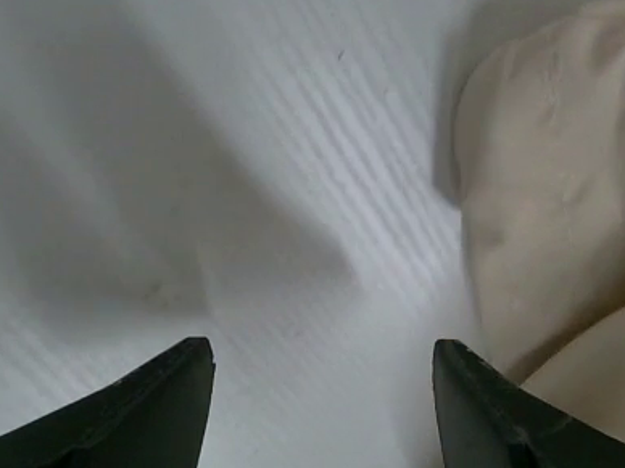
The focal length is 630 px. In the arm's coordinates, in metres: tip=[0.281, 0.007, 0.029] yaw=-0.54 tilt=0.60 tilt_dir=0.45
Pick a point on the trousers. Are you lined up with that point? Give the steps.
Trousers: pixel (609, 179)
Going straight down, the gripper lands at: (305, 316)
Error right in the image ≈ 0.087 m
Error up in the image ≈ 0.031 m
Image right, in the arm's axes = (cos(yaw), sin(yaw)) = (cos(-0.54), sin(-0.54)) = (0.858, -0.514)
Image up, in the arm's axes = (-sin(yaw), cos(yaw)) = (0.514, 0.858)
Move = error right * image right + error up * image up = 0.087 * (0.858, -0.514) + 0.031 * (0.514, 0.858) = (0.091, -0.018) m
Target = tip + move = (0.281, 0.007) + (0.091, -0.018) = (0.372, -0.011) m
Distance to move = sqrt(0.091^2 + (-0.018)^2) = 0.093 m
Lined up (within 0.02 m)? 0.093 >= 0.02, so no
